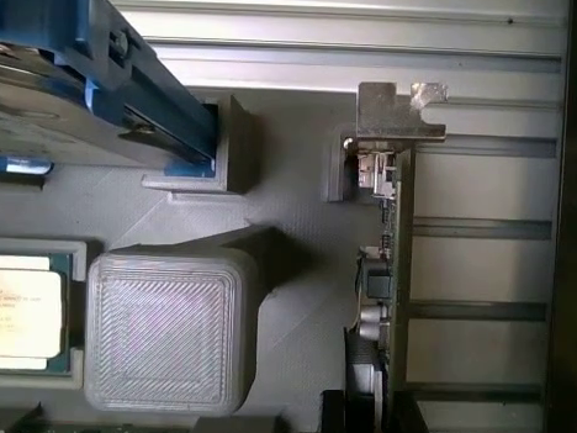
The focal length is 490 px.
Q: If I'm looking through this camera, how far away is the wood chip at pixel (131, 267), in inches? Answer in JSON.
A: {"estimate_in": null}
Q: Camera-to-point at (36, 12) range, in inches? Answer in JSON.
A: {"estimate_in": 2.8}
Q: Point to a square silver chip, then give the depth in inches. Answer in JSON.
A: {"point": [14, 306], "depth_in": 8.5}
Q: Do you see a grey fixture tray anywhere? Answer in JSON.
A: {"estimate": true}
